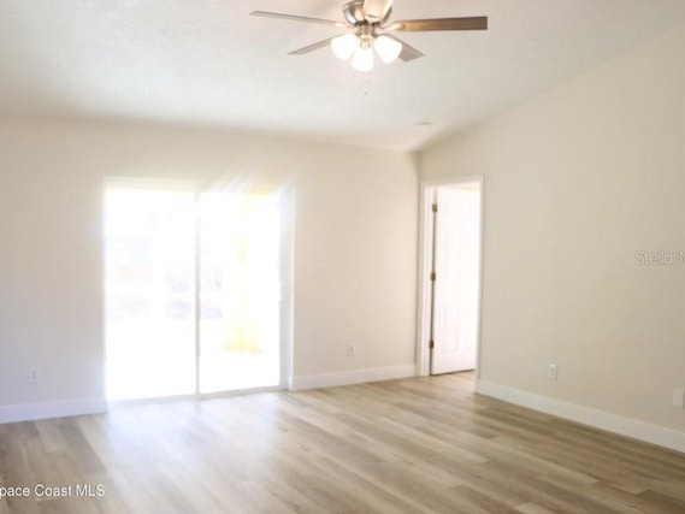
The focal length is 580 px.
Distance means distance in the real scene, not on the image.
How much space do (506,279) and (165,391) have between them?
3.39 metres

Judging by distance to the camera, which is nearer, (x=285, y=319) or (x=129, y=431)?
(x=129, y=431)

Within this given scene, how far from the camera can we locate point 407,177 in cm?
646

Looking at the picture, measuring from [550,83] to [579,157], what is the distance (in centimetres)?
68

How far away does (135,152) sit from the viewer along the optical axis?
498 centimetres

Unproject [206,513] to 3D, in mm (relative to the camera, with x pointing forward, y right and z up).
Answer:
(3057, -727, -1371)

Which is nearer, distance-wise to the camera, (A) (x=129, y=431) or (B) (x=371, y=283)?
(A) (x=129, y=431)

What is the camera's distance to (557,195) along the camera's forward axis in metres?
5.09

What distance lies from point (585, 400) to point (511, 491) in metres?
1.76

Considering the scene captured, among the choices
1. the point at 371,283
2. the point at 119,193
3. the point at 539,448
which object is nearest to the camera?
the point at 539,448

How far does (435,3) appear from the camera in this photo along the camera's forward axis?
3.41 m

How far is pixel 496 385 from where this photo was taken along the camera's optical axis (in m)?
5.64

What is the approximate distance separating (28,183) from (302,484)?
3.21 metres

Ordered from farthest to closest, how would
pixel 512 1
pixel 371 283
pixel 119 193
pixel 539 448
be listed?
pixel 371 283 → pixel 119 193 → pixel 539 448 → pixel 512 1

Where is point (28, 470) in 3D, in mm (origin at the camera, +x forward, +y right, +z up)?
(3591, -1990, -1350)

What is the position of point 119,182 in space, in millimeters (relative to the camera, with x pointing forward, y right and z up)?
(4974, -1945, 652)

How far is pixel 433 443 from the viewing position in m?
4.27

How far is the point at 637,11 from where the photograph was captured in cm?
385

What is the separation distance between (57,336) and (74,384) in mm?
435

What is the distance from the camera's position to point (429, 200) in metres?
6.47

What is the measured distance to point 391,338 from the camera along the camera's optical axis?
6.41 m

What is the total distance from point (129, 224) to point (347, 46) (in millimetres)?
3043

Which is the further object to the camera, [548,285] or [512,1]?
[548,285]
